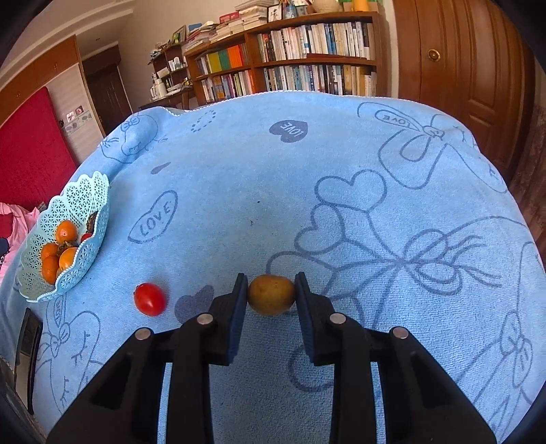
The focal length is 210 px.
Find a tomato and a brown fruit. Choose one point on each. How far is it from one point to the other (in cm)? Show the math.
Tomato: pixel (149, 299), depth ~ 13.2 cm
Brown fruit: pixel (271, 299), depth ~ 11.3 cm
Gap in the image plane ~ 9.3 cm
Depth gap = 13.2 - 11.3 = 1.9 cm
Distance = sqrt(gap in the image plane**2 + depth gap**2) = sqrt(9.3**2 + 1.9**2) = 9.5 cm
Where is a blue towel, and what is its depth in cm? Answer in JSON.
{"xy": [238, 191], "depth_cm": 22.5}
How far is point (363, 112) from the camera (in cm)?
32.4
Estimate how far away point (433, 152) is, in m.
0.208
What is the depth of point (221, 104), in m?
0.418
